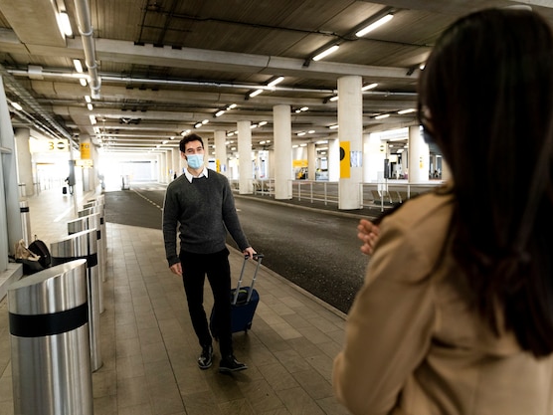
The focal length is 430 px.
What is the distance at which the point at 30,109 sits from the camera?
22780mm

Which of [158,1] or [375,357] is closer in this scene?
[375,357]

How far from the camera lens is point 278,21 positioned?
40.7 feet

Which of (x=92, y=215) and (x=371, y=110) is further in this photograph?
(x=371, y=110)

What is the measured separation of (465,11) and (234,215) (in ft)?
28.6

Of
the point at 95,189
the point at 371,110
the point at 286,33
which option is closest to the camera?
the point at 286,33

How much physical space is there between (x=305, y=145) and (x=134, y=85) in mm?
46681

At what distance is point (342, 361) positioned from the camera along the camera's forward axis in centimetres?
104

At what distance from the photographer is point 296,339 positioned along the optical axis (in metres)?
4.59

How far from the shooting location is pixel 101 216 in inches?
327

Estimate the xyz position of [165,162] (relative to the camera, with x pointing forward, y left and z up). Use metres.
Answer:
(74.54, 19.29, 7.79)

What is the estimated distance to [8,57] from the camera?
15.9 m

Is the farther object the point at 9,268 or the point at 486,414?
the point at 9,268

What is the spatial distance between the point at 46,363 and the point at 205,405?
4.59 feet

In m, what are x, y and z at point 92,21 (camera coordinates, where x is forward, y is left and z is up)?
(12.22, 5.23, 5.30)

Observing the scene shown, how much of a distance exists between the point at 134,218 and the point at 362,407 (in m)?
18.1

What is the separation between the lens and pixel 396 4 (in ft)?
31.1

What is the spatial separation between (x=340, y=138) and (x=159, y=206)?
452 inches

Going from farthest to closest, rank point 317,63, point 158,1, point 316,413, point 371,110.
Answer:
1. point 371,110
2. point 317,63
3. point 158,1
4. point 316,413

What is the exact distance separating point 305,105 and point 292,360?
76.1ft

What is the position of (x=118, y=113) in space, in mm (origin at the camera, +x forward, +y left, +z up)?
(27930, 10272, 6093)

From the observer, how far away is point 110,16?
11.9 meters

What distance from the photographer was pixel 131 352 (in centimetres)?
436
